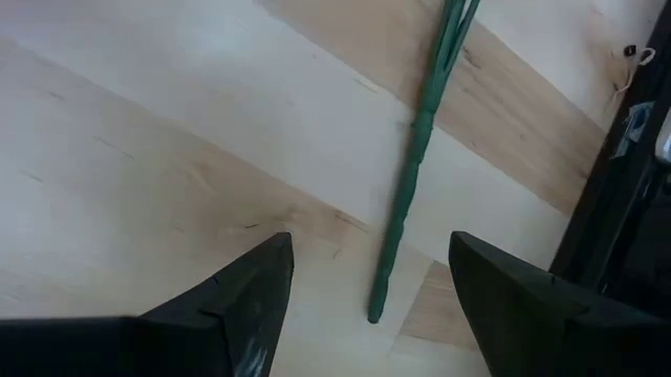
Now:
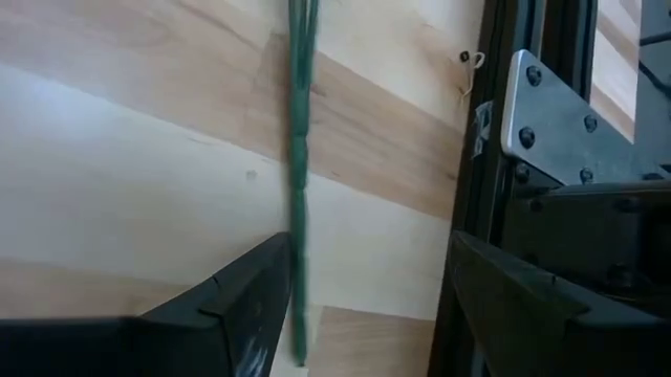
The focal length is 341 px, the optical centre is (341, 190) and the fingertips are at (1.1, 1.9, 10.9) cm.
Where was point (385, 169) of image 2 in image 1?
[518, 150]
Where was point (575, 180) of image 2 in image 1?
out of view
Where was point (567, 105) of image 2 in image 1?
out of view
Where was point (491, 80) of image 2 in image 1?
[656, 80]
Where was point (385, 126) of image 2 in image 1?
[528, 108]
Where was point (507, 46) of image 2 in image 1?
out of view
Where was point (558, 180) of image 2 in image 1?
out of view
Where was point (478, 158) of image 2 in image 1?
[619, 160]
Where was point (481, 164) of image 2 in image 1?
[622, 167]
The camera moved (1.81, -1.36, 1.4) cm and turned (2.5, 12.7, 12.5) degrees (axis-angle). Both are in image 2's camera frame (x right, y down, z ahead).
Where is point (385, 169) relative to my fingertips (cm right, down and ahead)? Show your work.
Match in image 1: (518, 150)
Lens distortion: small
Corrected for the turn = (518, 150) rotated by (-2.5, -12.7, -12.5) degrees = (421, 141)
Disparity in x = 421 - 385 = 36 px
Pixels from centre = 421 - 341 = 80 px
Depth = (focal length * move right - pixels from centre * move ahead) / disparity = (341 * 1.81 - 80 * 1.4) / 36 = (617.21 - 112) / 36 = 505.21 / 36 = 14.0 cm
Right of the camera = (x - centre x) * depth / focal length = (385 - 341) * 14.0 / 341 = 1.8 cm
Down from the camera = (y - centre y) * depth / focal length = (169 - 190) * 14.0 / 341 = -0.9 cm
Offset = (right, down, depth) - fingertips = (1.8, -0.9, 14.0) - (1.1, 1.9, 10.9) = (0.7, -2.8, 3.1) cm
Would the fingertips close on that exact spot? no
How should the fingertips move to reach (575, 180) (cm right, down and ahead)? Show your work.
Match in image 1: out of view, so can't triangulate
Depth ~ 16.9 cm
Right of the camera ~ 11.8 cm
Down from the camera ~ -0.5 cm
Offset = (right, down, depth) - fingertips = (11.8, -0.5, 16.9) - (1.1, 1.9, 10.9) = (10.7, -2.4, 6.0) cm
Would the fingertips close on that exact spot? no
